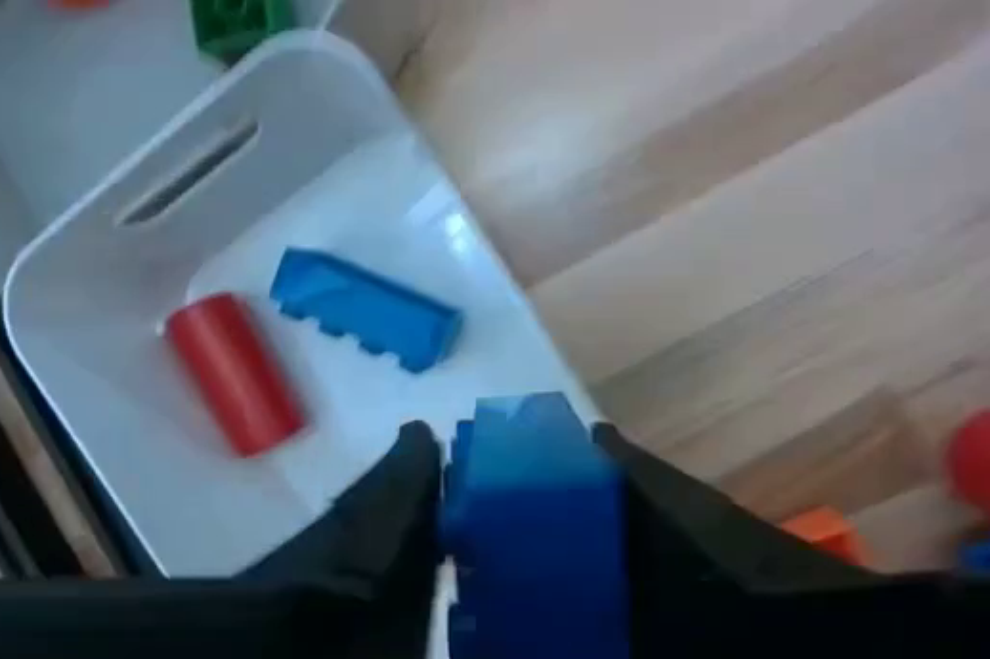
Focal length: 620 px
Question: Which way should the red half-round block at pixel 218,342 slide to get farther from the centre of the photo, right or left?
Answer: Left.

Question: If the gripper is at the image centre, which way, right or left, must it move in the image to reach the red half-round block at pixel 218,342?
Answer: Left.

